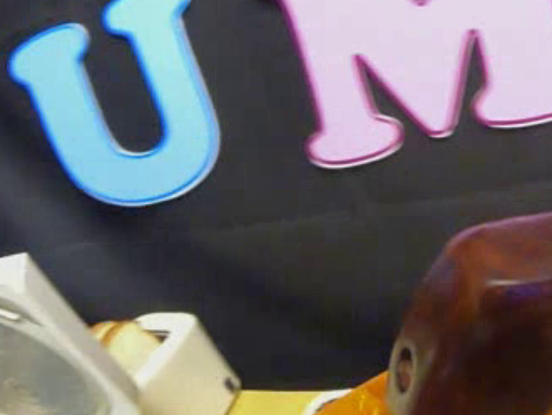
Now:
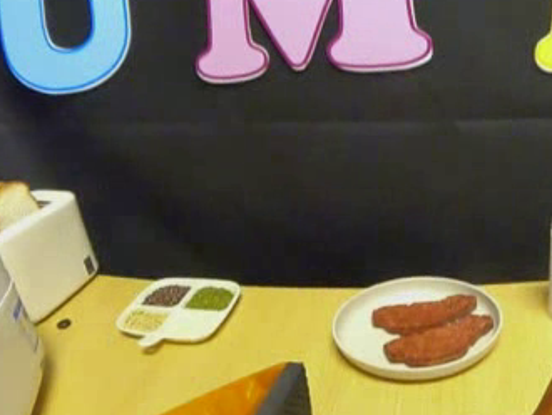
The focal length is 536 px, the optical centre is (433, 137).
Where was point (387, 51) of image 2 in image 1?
[549, 97]
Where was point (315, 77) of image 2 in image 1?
[462, 142]
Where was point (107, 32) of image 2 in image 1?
[187, 125]
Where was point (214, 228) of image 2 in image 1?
[367, 327]
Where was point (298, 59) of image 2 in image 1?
[439, 124]
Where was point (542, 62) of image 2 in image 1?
out of view
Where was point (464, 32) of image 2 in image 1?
out of view
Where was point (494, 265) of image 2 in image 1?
out of view
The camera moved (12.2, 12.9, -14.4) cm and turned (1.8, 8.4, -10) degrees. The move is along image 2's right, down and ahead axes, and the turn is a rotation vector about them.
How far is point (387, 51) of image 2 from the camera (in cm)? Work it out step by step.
In image 1: (549, 97)
Lens distortion: too large to triangulate
Depth by eye ≈ 78.7 cm
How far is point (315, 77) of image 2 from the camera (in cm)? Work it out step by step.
In image 1: (462, 142)
Lens distortion: too large to triangulate
Depth by eye ≈ 78.7 cm
